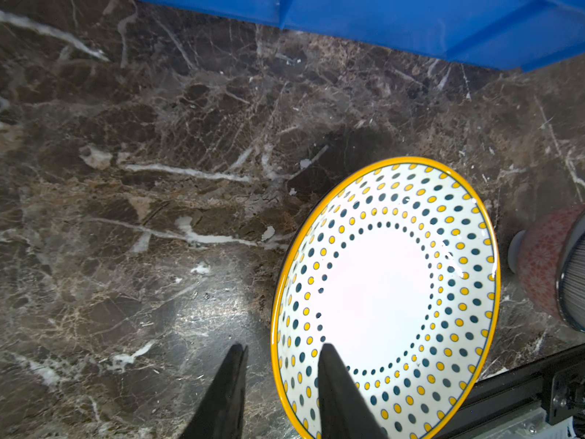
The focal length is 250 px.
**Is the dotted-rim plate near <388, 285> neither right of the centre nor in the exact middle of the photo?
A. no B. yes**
A

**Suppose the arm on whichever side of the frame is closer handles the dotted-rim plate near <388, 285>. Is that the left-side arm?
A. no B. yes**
A

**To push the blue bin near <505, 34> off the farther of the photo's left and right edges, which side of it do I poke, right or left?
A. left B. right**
B

